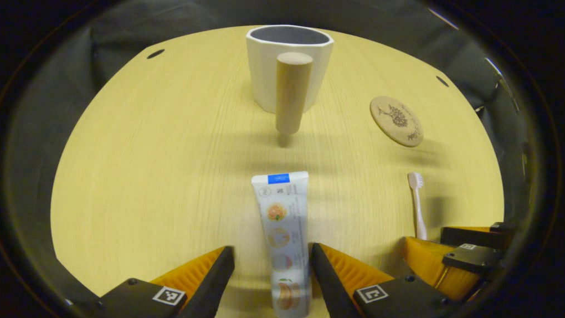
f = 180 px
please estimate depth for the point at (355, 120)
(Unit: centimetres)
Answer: 20.8
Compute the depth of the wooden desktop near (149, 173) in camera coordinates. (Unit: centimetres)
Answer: 15.9
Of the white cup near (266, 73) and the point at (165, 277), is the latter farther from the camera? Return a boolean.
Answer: false
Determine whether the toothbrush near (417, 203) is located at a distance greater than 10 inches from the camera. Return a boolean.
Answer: false
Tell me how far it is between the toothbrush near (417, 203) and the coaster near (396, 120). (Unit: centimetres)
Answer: 13.6
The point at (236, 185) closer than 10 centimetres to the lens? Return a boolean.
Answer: false
